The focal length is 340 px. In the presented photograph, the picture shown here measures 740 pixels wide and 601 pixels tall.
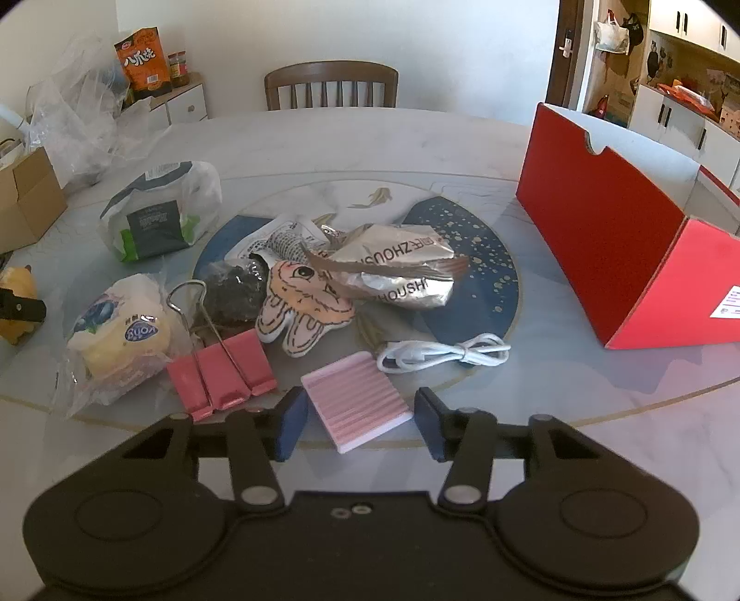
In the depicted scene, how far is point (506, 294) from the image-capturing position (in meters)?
0.214

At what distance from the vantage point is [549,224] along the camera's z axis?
0.249 meters

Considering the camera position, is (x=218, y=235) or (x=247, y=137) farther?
(x=247, y=137)

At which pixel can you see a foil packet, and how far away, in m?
(393, 273), 0.159 m

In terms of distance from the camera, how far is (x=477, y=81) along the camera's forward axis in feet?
3.063

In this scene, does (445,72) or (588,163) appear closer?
(588,163)

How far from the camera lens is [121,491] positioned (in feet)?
0.155

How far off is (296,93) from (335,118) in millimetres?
729

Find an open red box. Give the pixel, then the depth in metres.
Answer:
[601,250], 0.180 metres

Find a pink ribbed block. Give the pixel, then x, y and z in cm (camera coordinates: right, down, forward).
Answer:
[359, 407], at (-0.3, 3.4, 13.0)

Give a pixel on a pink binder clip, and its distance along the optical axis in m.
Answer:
(222, 375), 0.149 m

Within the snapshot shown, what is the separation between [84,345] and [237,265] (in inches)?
3.91

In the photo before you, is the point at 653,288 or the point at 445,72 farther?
the point at 445,72

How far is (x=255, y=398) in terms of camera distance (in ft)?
0.496

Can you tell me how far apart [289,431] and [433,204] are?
0.826ft

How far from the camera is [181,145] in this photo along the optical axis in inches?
16.85

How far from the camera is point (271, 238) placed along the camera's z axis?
9.24 inches

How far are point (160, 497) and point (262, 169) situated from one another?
1.243 ft

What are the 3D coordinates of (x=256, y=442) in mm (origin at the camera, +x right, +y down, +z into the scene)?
(-26, 30, 76)

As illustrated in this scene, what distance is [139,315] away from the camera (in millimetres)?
145

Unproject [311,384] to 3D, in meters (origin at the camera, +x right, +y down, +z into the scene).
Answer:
(-0.022, 0.027, 0.137)

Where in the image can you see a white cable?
[444,354]
